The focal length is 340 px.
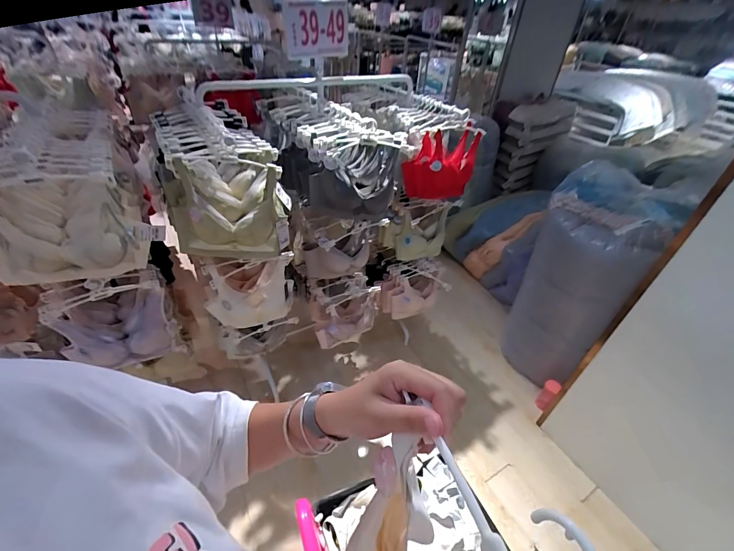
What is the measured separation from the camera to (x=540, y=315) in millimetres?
1633

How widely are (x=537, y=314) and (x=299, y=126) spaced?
1.366 meters

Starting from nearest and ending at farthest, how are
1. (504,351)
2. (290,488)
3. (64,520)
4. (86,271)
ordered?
(64,520)
(86,271)
(290,488)
(504,351)

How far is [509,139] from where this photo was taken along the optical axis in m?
2.467

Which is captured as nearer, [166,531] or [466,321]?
[166,531]

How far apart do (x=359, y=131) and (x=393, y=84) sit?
1.207 feet

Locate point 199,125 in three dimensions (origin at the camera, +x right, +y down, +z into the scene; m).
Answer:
(-0.485, -0.434, 0.976)

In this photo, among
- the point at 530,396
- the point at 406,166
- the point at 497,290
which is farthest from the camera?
the point at 497,290

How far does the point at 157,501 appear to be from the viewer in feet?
0.800

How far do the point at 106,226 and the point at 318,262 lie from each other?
0.688 m

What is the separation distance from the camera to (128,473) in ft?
0.754

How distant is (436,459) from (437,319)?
3.770 feet

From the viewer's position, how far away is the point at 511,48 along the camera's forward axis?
2.232 metres

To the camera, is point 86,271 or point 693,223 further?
point 693,223

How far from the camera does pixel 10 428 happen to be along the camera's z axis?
0.611 ft

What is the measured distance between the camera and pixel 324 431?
320 mm

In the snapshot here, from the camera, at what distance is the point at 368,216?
1.144 m

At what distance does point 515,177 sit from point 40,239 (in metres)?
2.772

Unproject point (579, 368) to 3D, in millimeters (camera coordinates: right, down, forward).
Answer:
(866, 378, 1371)

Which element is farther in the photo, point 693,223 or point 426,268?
point 426,268

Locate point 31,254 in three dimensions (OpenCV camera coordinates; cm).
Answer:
(-73.5, -4.5, 73.9)

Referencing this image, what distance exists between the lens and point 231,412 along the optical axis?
0.389 meters

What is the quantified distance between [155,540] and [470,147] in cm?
127.6
